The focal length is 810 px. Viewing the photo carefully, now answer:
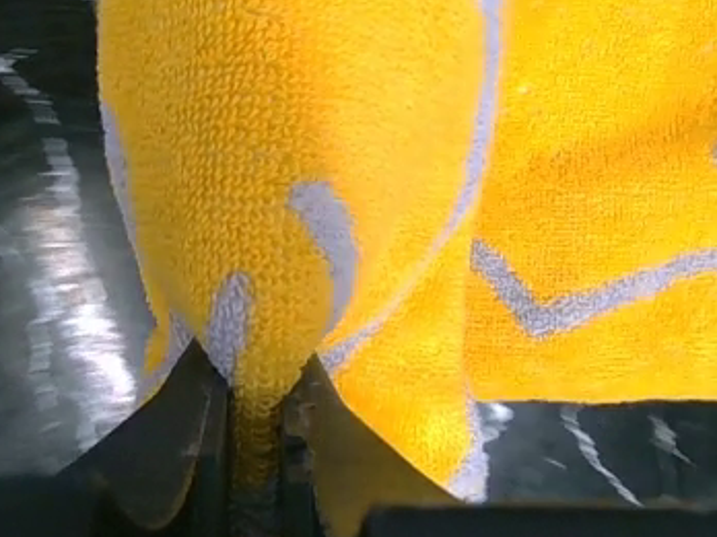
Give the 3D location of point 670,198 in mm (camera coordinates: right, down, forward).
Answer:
(74, -17, 201)

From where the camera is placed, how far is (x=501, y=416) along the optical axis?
231mm

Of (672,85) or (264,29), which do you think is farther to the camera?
(672,85)

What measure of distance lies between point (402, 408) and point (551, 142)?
0.259ft

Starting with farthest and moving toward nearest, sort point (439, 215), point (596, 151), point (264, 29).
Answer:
1. point (596, 151)
2. point (439, 215)
3. point (264, 29)

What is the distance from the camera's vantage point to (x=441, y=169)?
0.137 metres

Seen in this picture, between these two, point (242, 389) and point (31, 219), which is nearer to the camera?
point (242, 389)

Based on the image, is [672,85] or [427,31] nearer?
[427,31]

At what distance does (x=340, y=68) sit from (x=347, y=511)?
0.064m

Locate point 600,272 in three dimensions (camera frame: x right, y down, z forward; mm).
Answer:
(58, 1, 200)

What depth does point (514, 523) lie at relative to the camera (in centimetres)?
3.7

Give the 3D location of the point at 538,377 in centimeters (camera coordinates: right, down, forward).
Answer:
(4.4, 2.7, 20.7)

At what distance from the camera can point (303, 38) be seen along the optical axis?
0.109 metres

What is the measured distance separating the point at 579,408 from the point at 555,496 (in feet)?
0.090

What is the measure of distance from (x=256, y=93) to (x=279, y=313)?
3.1cm

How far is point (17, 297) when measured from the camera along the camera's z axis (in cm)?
20.5

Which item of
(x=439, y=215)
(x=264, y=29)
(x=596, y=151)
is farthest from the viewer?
(x=596, y=151)

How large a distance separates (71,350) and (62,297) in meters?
0.015

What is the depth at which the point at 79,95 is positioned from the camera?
0.197m

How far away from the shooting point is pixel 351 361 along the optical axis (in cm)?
14.3

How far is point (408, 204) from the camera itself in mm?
132

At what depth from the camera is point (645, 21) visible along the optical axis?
0.195 m

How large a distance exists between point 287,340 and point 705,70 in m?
0.137
